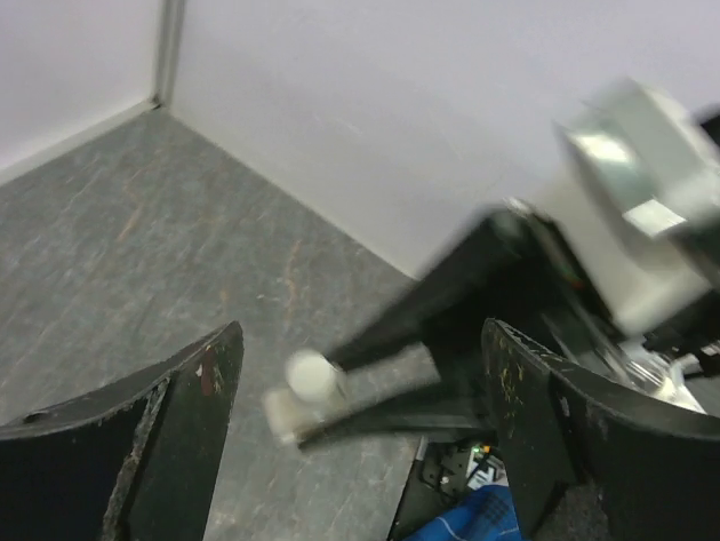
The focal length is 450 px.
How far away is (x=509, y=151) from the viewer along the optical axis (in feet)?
2.335

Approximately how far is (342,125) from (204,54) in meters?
0.281

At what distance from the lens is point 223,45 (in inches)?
30.66

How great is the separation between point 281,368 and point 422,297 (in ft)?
1.646

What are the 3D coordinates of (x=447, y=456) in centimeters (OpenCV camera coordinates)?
(13.2, 28.2, 67.1)

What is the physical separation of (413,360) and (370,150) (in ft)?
1.233

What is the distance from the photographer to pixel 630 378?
5.76 inches

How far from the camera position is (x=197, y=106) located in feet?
2.872

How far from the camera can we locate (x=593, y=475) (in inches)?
3.05

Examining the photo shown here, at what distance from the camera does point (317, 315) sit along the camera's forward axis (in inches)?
28.76

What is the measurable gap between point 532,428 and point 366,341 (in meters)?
0.096

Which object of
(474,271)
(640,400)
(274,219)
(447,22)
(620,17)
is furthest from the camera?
(274,219)

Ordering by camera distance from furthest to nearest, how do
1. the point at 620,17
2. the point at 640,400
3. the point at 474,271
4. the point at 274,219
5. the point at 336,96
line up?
the point at 274,219 → the point at 336,96 → the point at 620,17 → the point at 474,271 → the point at 640,400

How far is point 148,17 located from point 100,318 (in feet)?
1.663

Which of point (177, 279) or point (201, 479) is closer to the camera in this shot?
point (201, 479)

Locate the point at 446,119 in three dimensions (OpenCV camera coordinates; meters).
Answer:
(0.139, -0.242, 0.717)

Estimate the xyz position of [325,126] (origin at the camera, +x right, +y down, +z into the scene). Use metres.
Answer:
(-0.062, -0.257, 0.803)

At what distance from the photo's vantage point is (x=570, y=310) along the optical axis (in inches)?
5.98

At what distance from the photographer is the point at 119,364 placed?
1.836 feet

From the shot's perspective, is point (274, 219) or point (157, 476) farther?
point (274, 219)

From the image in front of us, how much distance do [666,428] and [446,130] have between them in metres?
0.716

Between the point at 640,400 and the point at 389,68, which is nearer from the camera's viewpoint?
the point at 640,400

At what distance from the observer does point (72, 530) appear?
6.7 cm
